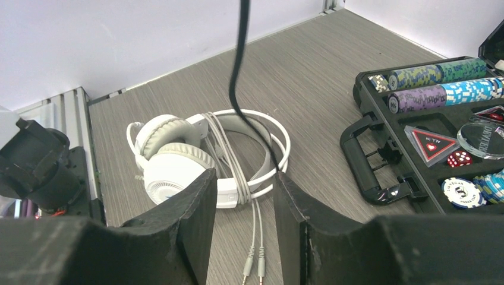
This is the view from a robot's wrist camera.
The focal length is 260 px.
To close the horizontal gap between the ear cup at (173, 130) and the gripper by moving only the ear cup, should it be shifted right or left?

right

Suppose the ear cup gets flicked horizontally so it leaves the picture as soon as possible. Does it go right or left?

left

